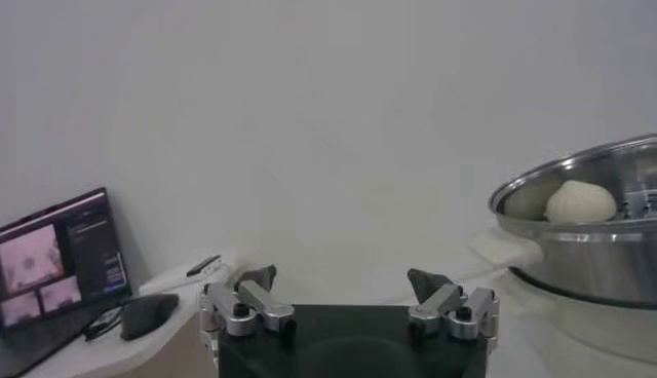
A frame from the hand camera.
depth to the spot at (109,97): 72 cm
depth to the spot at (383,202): 69 cm
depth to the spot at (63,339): 57 cm
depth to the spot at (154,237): 76 cm
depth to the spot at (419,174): 67 cm
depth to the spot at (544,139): 64 cm
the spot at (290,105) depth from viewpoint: 68 cm
